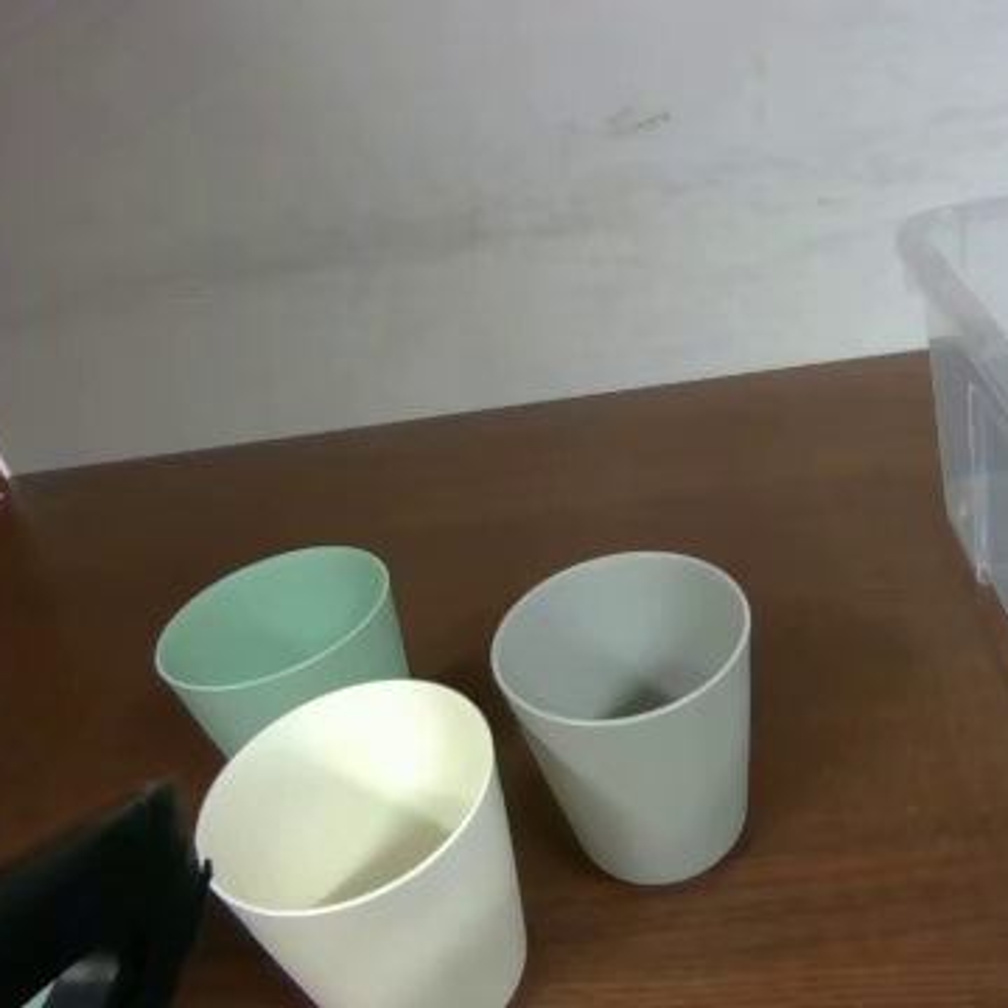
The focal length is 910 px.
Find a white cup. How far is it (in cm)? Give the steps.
Location: (623, 639)
Edge pixels: (620, 555), (620, 877)
Size in pixels = 877 − 555 = 322 px
Actual size ≈ 10.1 cm
Depth = focal length × actual size ÷ size in pixels = 910 × 10.1 ÷ 322 = 28.5 cm
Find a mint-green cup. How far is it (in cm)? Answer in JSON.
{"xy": [287, 634], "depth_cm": 34.5}
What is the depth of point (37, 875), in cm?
7.2
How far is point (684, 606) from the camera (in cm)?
29.8
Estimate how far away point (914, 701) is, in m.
0.337
